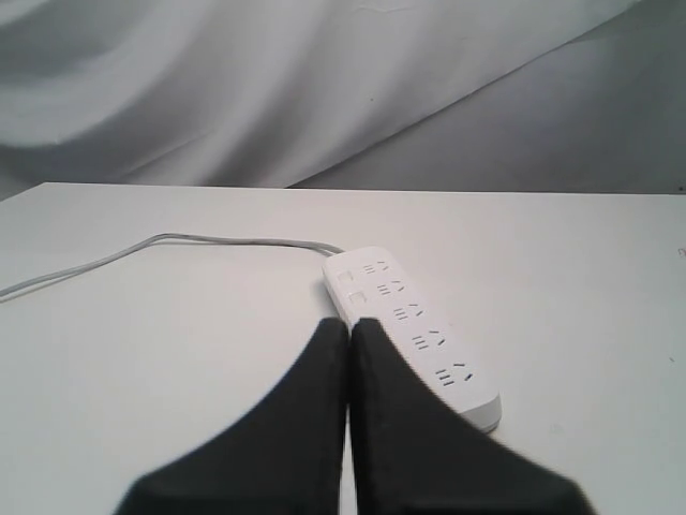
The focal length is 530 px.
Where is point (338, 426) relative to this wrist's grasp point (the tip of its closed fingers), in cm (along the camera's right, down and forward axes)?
(-0.2, -0.7, -4.5)

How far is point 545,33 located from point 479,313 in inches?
21.71

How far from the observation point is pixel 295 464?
2.38 inches

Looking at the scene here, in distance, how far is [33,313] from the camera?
1.951 feet

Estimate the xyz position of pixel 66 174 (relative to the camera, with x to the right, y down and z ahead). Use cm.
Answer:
(-70.5, -15.7, 136.8)

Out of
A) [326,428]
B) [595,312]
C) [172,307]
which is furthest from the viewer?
[172,307]

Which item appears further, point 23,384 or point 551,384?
point 23,384

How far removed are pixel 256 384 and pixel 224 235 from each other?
318 mm

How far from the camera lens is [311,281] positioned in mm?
562

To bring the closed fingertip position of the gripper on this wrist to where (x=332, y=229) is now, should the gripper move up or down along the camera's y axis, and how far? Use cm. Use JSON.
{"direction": "up", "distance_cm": 4.2}

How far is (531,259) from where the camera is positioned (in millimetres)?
532

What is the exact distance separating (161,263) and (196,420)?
301 mm

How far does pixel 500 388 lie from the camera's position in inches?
15.05

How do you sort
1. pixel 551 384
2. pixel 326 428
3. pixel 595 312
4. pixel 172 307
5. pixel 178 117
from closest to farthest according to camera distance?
1. pixel 326 428
2. pixel 551 384
3. pixel 595 312
4. pixel 172 307
5. pixel 178 117

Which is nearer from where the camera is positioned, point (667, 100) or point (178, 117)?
point (667, 100)

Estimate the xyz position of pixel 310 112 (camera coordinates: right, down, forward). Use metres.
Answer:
(-0.061, -0.237, 1.016)

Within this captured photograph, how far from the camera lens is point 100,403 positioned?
43.7 cm

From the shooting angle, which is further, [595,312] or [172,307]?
[172,307]

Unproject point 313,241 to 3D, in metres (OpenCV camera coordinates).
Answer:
(-0.034, 0.008, 0.633)

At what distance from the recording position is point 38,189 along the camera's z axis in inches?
41.25

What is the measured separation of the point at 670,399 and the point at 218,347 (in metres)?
0.354

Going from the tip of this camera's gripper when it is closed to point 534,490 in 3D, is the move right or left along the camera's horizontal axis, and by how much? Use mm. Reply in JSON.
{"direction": "right", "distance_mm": 18}

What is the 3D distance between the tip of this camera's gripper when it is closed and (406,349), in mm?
282

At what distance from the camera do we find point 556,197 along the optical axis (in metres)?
0.646

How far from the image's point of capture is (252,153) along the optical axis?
1.119 meters

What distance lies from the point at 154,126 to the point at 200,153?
0.128m

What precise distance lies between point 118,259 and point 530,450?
0.552m
